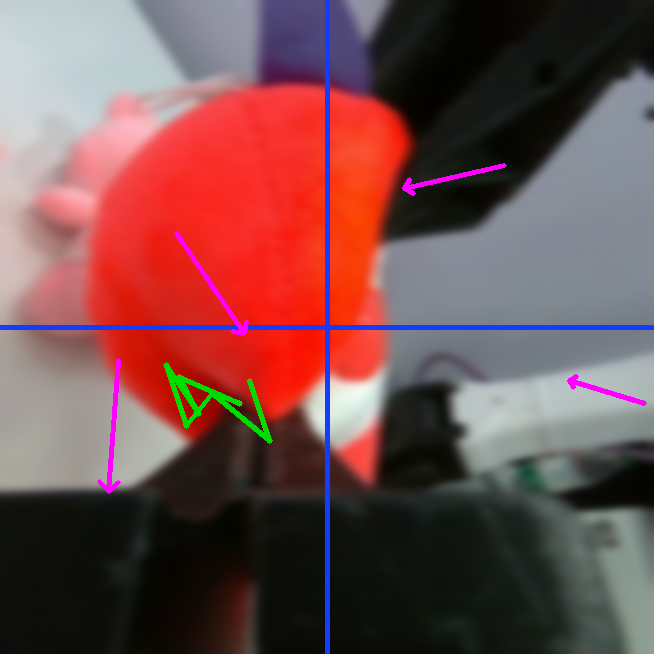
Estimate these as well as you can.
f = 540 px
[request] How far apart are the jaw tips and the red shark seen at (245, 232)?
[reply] 53 mm
